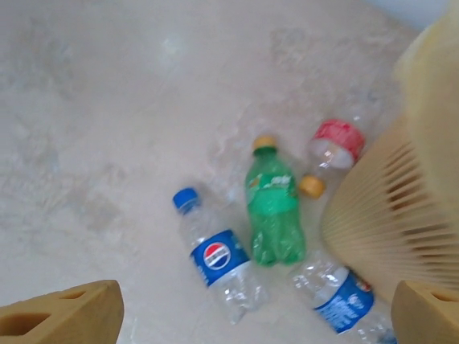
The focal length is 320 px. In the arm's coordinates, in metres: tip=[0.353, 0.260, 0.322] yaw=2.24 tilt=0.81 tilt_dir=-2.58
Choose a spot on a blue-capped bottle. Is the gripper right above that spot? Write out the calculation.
Blue-capped bottle: at (227, 287)
Spot straight below the gripper: (231, 294)
Offset right in the image ~ -0.004 m
Offset up in the image ~ 0.007 m
Image right, in the arm's axes = (cos(yaw), sin(yaw)) = (cos(2.24), sin(2.24)) = (-0.620, 0.784)
Image up, in the arm's axes = (-sin(yaw), cos(yaw)) = (-0.784, -0.620)
Move = offset right * image right + offset up * image up = -0.004 * (-0.620, 0.784) + 0.007 * (-0.784, -0.620) = (-0.003, -0.007) m
Target = tip + move = (0.353, 0.260) + (-0.003, -0.007) = (0.350, 0.253) m
Distance to move = sqrt((-0.003)**2 + (-0.007)**2) = 0.008 m
Lined up (within 0.02 m)? 0.008 < 0.02, so yes
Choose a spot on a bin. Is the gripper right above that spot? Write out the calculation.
Bin: at (418, 223)
Spot straight below the gripper: (231, 294)
Offset right in the image ~ 0.104 m
Offset up in the image ~ 0.040 m
Image right, in the arm's axes = (cos(yaw), sin(yaw)) = (cos(2.24), sin(2.24)) = (-0.620, 0.784)
Image up, in the arm's axes = (-sin(yaw), cos(yaw)) = (-0.784, -0.620)
Move = offset right * image right + offset up * image up = 0.104 * (-0.620, 0.784) + 0.040 * (-0.784, -0.620) = (-0.096, 0.057) m
Target = tip + move = (0.353, 0.260) + (-0.096, 0.057) = (0.257, 0.317) m
Distance to move = sqrt((-0.096)**2 + 0.057**2) = 0.112 m
Lined up (within 0.02 m)? 0.112 >= 0.02, so no
